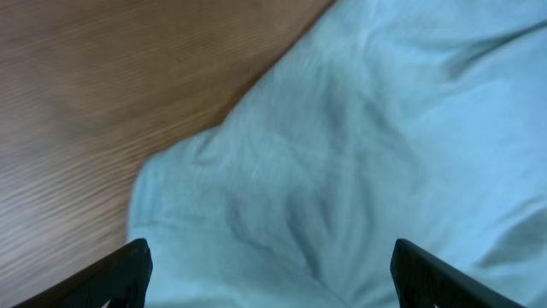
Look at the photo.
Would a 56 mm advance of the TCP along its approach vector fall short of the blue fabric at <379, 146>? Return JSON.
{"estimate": true}
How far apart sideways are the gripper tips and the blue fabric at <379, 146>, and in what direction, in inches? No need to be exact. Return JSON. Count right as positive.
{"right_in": 3}
